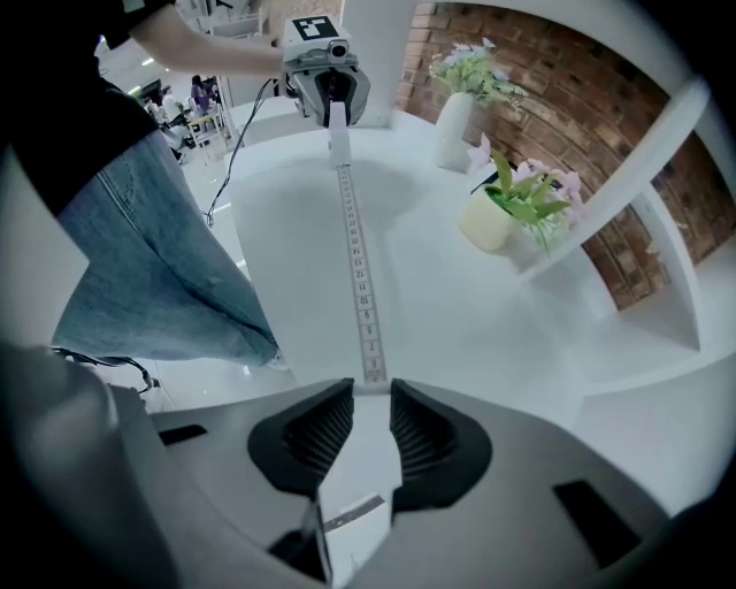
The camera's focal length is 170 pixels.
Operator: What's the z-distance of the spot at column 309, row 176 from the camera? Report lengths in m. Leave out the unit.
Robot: 0.310
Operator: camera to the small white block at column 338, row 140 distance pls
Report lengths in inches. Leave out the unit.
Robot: 6.7
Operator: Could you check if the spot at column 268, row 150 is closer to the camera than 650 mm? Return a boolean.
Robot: True
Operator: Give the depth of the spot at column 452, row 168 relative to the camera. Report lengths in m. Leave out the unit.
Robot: 0.403
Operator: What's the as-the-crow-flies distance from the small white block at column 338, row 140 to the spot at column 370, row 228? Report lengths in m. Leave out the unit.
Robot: 0.132
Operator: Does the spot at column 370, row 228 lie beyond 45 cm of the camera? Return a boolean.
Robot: False
